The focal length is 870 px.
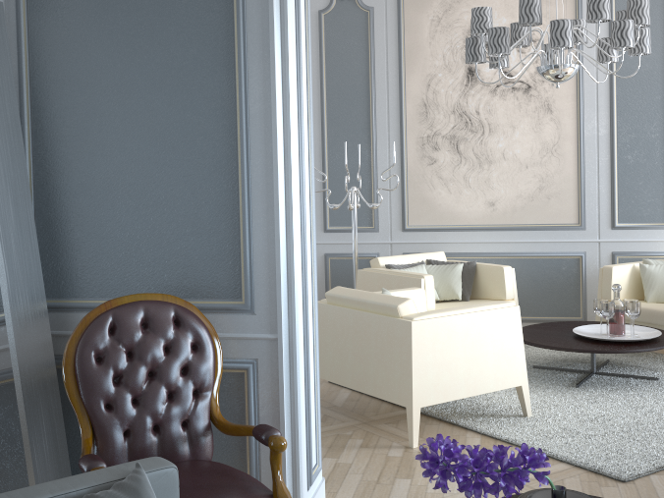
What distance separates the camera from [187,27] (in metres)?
2.83

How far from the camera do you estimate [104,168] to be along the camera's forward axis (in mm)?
2937

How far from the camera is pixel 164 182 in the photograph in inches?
114

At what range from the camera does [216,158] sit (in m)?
2.86

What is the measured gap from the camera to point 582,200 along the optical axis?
615cm

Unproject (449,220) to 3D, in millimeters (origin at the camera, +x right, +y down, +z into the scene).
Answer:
(854, -209, 6354)

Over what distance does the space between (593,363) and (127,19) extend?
335 cm

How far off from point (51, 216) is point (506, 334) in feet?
7.12

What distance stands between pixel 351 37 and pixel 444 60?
2.32 feet

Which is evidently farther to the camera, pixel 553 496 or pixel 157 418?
pixel 157 418

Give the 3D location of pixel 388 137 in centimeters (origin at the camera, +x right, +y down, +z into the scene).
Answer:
(42, -82, 638)

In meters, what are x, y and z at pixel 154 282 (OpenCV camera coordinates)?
(-0.60, 0.11, 2.94)

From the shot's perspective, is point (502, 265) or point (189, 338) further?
point (502, 265)

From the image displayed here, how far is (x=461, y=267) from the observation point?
19.0 feet

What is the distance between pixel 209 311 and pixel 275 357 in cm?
27

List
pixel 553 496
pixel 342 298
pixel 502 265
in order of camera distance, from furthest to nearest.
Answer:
pixel 502 265
pixel 342 298
pixel 553 496

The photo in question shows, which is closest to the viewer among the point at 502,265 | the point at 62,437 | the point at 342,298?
the point at 62,437

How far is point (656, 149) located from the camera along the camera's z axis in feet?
19.8

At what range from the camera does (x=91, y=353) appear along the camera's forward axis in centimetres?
261

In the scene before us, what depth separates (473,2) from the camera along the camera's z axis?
243 inches

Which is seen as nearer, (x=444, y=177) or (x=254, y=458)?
(x=254, y=458)

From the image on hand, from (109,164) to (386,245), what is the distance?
372cm

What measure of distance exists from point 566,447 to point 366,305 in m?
1.06
